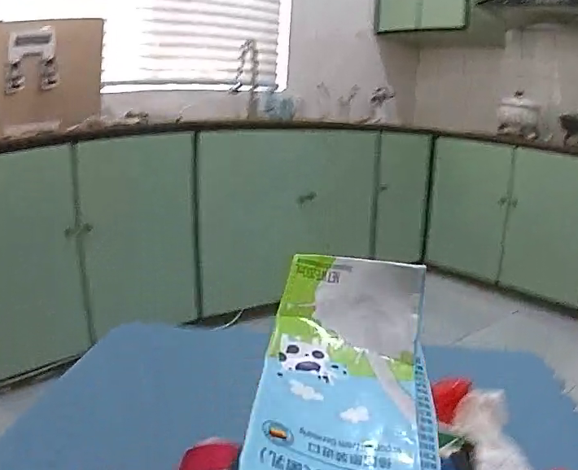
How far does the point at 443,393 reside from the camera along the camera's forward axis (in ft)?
1.074

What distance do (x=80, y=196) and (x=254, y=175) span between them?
2.145 ft

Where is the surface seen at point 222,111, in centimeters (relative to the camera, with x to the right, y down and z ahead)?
(-32.0, -59.6, 233.8)

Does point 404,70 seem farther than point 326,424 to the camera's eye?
Yes

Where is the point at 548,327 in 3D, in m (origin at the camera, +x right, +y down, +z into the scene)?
(1.117, 0.367, 1.937)

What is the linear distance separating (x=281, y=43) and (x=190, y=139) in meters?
1.075

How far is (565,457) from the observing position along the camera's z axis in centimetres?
34.8

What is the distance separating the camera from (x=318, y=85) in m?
2.675

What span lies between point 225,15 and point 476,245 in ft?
5.500

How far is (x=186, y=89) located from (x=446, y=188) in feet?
4.492

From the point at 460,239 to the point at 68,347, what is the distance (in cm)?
189.2

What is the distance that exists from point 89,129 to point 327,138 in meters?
0.972

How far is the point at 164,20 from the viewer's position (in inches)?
81.57

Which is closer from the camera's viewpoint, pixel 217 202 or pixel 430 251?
pixel 217 202

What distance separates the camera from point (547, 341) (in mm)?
1792

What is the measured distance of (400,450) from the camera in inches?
4.24

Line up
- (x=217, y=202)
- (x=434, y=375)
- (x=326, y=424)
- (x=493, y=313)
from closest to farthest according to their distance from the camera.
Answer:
(x=326, y=424) < (x=434, y=375) < (x=217, y=202) < (x=493, y=313)

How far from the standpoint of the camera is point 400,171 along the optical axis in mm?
2417

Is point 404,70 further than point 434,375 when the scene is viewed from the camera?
Yes

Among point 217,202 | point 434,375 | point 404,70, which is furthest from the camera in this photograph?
point 404,70

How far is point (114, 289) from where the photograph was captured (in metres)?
1.610

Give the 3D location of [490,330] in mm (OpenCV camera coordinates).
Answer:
(816, 369, 1895)

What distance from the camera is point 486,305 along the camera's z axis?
218.3 cm
